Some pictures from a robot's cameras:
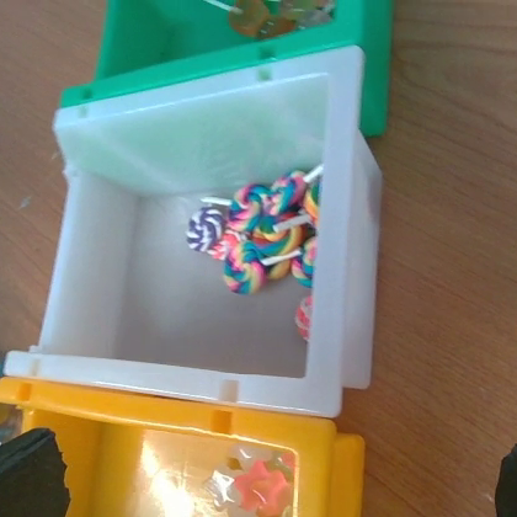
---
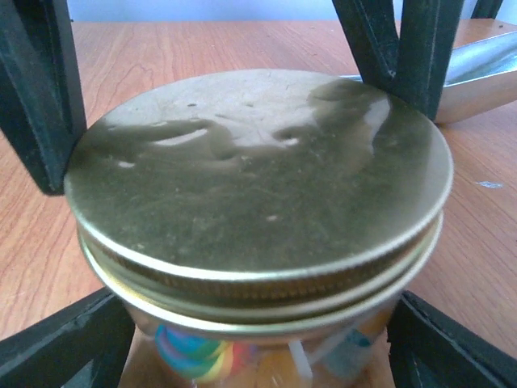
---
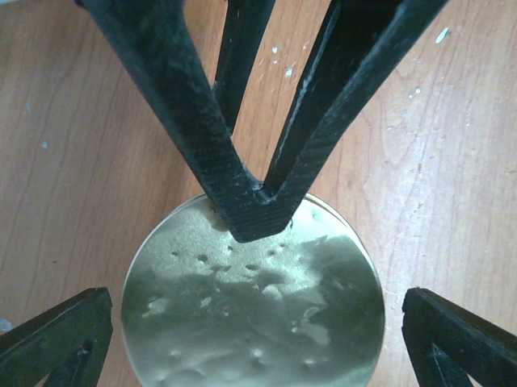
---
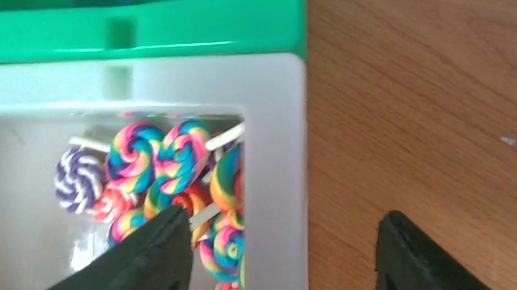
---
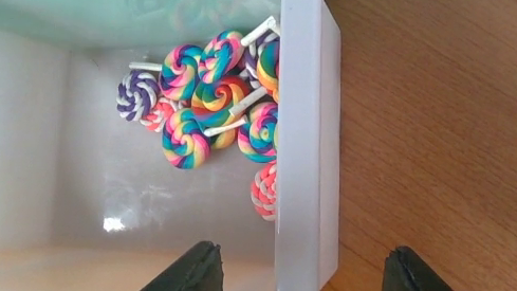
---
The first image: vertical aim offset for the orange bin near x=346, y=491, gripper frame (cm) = 7.2 down
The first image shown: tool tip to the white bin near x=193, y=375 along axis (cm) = 5.9
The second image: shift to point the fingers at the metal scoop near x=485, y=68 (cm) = 14.9 right, 5.6 up
